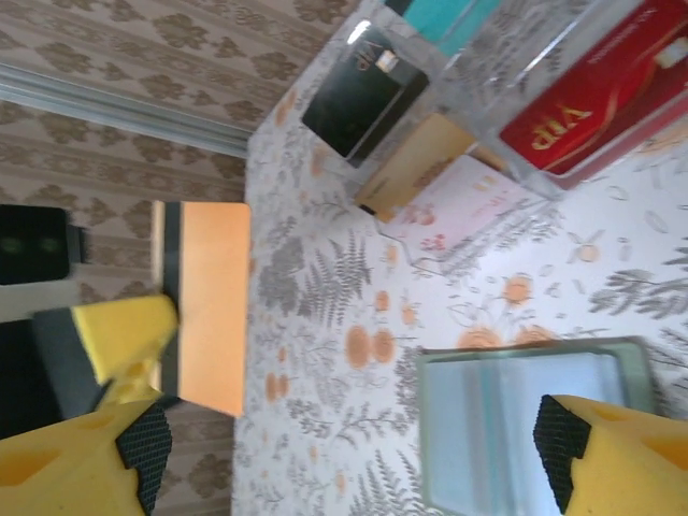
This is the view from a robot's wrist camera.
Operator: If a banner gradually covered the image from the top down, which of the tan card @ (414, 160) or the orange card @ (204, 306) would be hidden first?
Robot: The tan card
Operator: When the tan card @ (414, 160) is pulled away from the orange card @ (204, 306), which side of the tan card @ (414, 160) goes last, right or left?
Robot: Left
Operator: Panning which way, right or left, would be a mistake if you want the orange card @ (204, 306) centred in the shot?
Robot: Right
